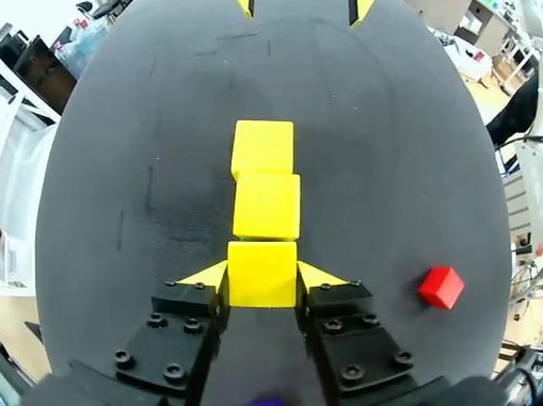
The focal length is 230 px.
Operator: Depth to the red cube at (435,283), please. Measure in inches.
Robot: 6 in
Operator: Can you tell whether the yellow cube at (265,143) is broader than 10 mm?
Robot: Yes
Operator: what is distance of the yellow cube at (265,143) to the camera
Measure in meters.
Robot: 0.11 m
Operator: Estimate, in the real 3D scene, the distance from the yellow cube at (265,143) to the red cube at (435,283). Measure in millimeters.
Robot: 193 mm
